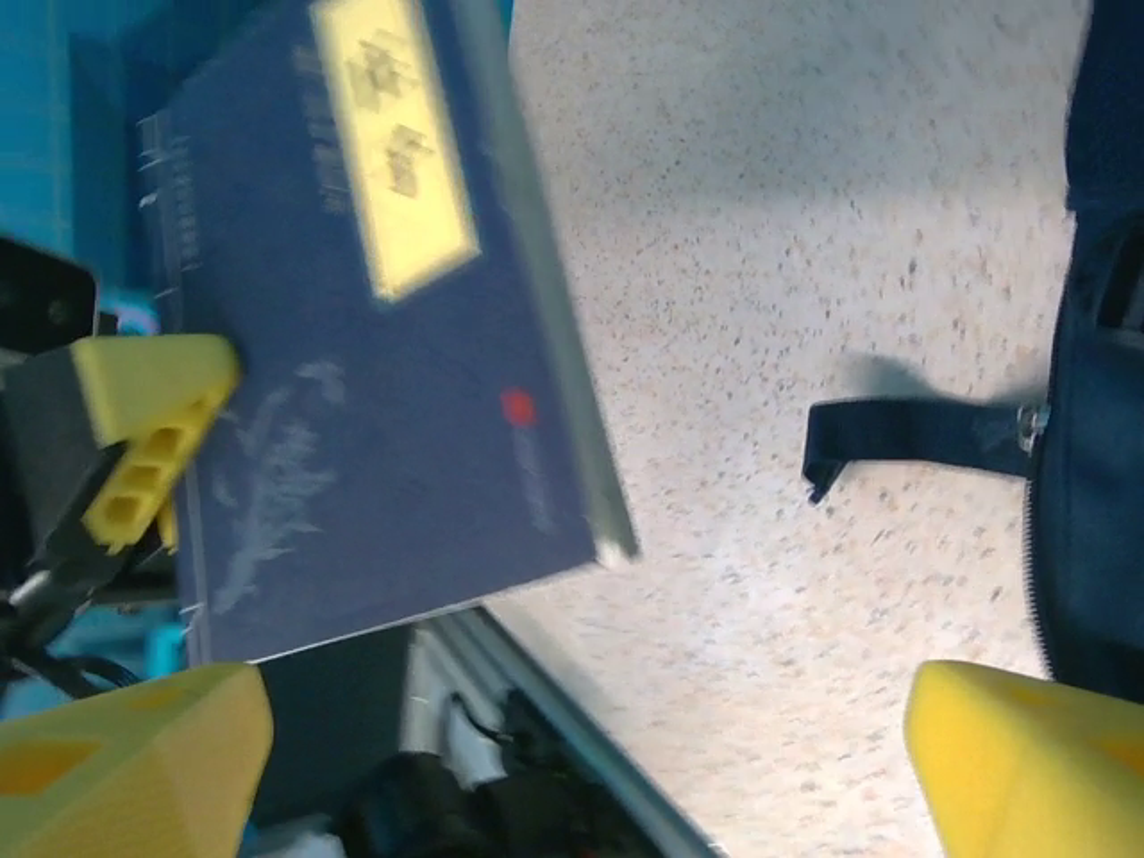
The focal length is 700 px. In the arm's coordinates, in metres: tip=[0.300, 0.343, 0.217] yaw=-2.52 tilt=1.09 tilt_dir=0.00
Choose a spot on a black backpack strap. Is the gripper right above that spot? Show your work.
Black backpack strap: at (955, 433)
Where the gripper would land: (1126, 586)
Offset right in the image ≈ -0.059 m
Offset up in the image ≈ 0.047 m
Image right, in the arm's axes = (cos(yaw), sin(yaw)) = (cos(-2.52), sin(-2.52)) = (-0.813, -0.582)
Image up, in the arm's axes = (-sin(yaw), cos(yaw)) = (0.582, -0.813)
Move = offset right × image right + offset up × image up = -0.059 × (-0.813, -0.582) + 0.047 × (0.582, -0.813) = (0.075, -0.004) m
Goal = tip + move = (0.300, 0.343) + (0.075, -0.004) = (0.375, 0.339) m
Distance to move = √(0.075² + (-0.004)²) = 0.075 m
Lined up (within 0.02 m)? 0.075 ≥ 0.02, so no
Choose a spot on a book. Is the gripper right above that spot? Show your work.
Book: at (406, 463)
Where the gripper would land: (1126, 586)
Offset right in the image ≈ -0.081 m
Offset up in the image ≈ 0.035 m
Image right, in the arm's axes = (cos(yaw), sin(yaw)) = (cos(-2.52), sin(-2.52)) = (-0.813, -0.582)
Image up, in the arm's axes = (-sin(yaw), cos(yaw)) = (0.582, -0.813)
Move = offset right × image right + offset up × image up = -0.081 × (-0.813, -0.582) + 0.035 × (0.582, -0.813) = (0.086, 0.019) m
Goal = tip + move = (0.300, 0.343) + (0.086, 0.019) = (0.386, 0.362) m
Distance to move = √(0.086² + 0.019²) = 0.088 m
Lined up (within 0.02 m)? 0.088 ≥ 0.02, so no
